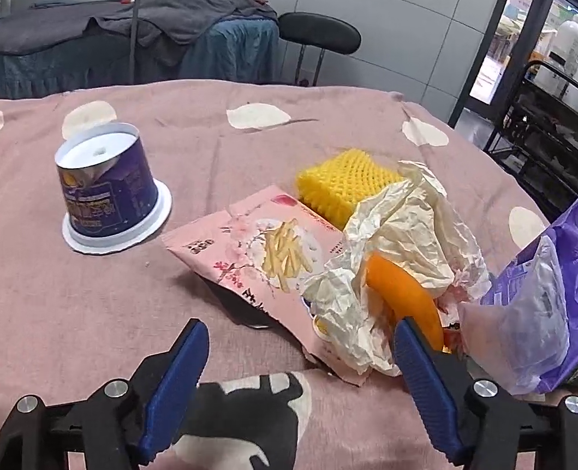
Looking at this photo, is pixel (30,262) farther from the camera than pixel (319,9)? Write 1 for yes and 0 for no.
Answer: 0
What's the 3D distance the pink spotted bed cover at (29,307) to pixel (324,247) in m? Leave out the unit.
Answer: 0.200
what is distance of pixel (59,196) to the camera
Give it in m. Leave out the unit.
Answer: 0.238
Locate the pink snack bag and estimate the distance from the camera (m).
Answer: (269,257), 0.195 m
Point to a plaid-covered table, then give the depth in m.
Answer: not in frame
